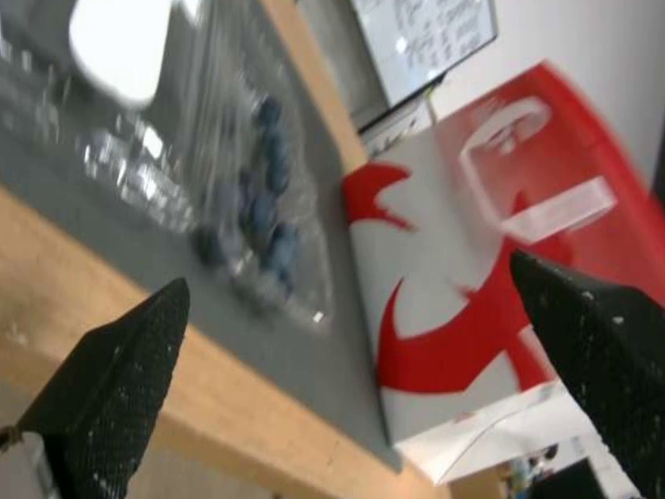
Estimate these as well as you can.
**Question:** How far does the camera sit from the surface at (236, 139) (mm)? A rough figure will do.
**Answer:** 248

**Question:** Ranking the surface at (176, 196) and the surface at (67, 64) by distance from the camera, which comes out farther?
**Answer:** surface at (176, 196)

**Question:** How much more distant from the viewpoint is the surface at (441, 423) than the surface at (59, 75) (mm)? A rough figure will do.
**Answer:** 238

**Question:** How far are the surface at (67, 64) and the surface at (603, 66) from each other (mm)? A rough figure will do.
**Answer:** 4083

**Question:** How far back from the lens is the surface at (47, 443) (mm)? A rough figure will do.
**Answer:** 63

**Question:** What distance separates the surface at (47, 443) from the surface at (59, 75) (mm)? A rough figure will do.
**Answer:** 111

**Question:** The surface at (603, 66) closer than 2200mm to the lens? (Y/N)
**Answer:** N

**Question:** Please estimate how far the surface at (441, 423) lies from the surface at (236, 139). Use mm. A rough figure will do.
**Answer:** 270

